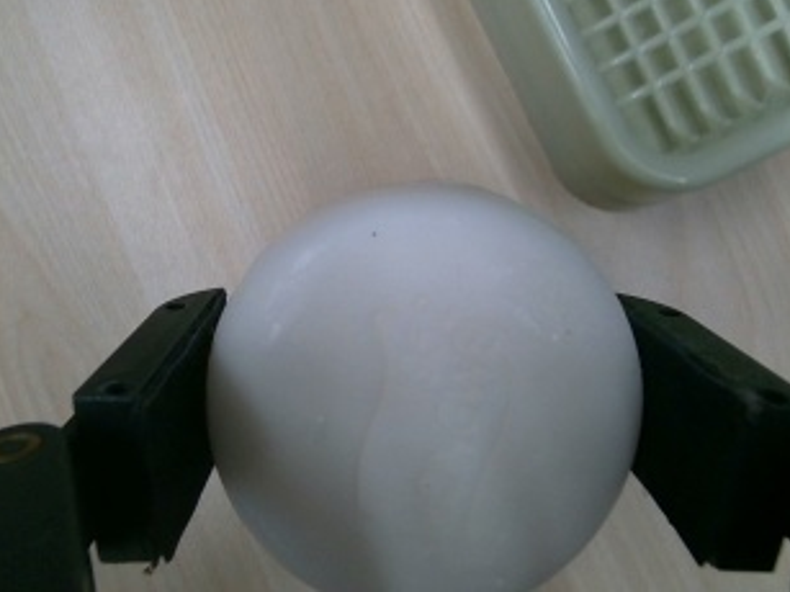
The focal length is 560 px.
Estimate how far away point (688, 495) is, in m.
0.07
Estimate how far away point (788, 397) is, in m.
0.06
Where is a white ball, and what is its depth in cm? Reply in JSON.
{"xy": [428, 379], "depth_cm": 7.2}
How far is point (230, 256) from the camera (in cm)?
16.5
